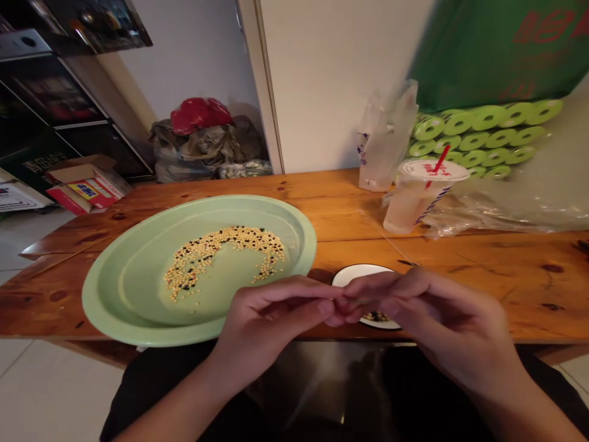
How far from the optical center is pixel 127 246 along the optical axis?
0.319 metres

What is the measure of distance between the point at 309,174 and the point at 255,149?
769 mm

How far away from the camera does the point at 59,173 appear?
1.171 meters

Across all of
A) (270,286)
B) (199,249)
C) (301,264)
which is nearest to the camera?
(270,286)

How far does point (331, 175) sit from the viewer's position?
2.248 ft

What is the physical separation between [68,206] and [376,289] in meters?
2.195

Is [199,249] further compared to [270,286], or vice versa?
[199,249]

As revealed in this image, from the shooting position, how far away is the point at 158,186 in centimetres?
74.6

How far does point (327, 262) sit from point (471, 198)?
1.268 feet

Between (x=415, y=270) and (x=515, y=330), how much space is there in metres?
0.277

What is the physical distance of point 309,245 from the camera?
278 millimetres

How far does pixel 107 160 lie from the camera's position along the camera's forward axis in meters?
1.398

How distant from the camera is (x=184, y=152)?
3.880 feet

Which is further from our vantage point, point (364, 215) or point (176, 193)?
point (176, 193)

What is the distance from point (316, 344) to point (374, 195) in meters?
0.594

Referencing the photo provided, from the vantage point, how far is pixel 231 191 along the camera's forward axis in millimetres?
647

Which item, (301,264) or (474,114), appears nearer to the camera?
(301,264)

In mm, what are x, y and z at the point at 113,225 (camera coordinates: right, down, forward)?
(-542, 16, 538)

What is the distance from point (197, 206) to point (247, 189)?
0.888ft

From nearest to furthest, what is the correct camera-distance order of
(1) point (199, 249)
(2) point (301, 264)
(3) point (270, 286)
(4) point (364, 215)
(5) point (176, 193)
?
(3) point (270, 286) < (2) point (301, 264) < (1) point (199, 249) < (4) point (364, 215) < (5) point (176, 193)

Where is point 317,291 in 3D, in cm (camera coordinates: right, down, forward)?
(1.7, 6.9, 14.3)

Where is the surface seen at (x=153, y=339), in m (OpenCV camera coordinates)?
(-0.152, 0.169, 0.194)

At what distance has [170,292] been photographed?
0.329 m
